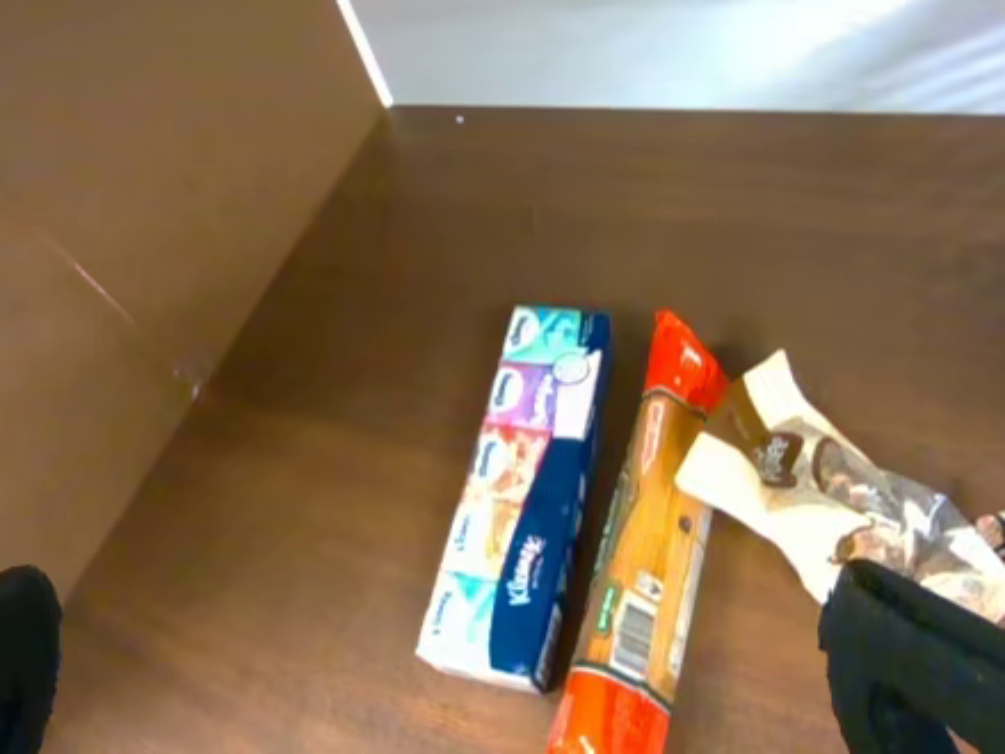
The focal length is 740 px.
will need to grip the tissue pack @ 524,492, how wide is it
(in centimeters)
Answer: 8.0 centimeters.
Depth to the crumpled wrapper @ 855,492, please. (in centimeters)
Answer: 43.8 centimeters.
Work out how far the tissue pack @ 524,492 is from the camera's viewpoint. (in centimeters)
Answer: 48.8 centimeters.
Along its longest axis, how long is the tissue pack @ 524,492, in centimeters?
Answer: 26.6 centimeters.
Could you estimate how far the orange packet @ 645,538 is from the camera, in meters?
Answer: 0.444 meters.
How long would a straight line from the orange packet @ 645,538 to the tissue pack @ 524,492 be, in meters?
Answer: 0.084 meters.
